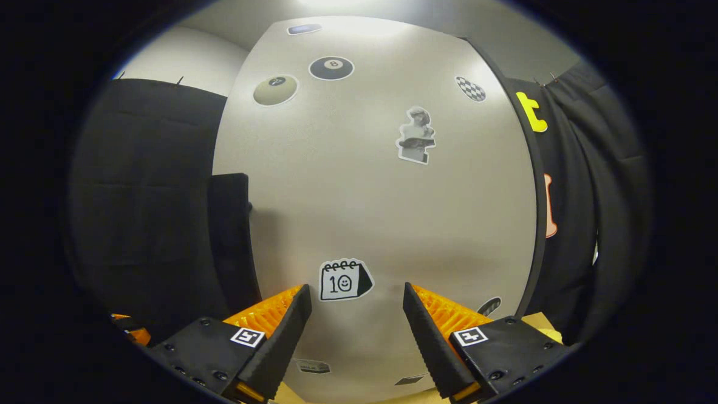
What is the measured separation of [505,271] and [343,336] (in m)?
0.210

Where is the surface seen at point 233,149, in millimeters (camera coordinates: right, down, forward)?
(-113, -54, 143)

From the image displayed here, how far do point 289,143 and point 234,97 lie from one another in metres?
0.102

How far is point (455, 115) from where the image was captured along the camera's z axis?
188 millimetres

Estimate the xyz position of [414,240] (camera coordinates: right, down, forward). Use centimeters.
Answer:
(4.9, 3.8, 16.2)

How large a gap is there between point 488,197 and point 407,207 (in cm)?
10.5

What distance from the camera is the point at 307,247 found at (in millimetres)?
147

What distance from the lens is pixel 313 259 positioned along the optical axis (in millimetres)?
146

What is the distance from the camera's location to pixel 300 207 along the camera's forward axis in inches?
5.86

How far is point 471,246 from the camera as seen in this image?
0.172 m

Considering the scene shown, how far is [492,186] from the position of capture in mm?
185

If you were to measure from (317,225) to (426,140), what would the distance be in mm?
137

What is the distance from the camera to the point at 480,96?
206mm

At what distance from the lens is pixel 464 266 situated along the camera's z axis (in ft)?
0.554

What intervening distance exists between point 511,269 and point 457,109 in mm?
241

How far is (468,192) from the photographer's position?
178 mm

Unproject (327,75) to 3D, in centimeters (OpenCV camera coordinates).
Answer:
(-3.3, -15.5, 16.6)

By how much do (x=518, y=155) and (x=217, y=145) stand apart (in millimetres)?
370
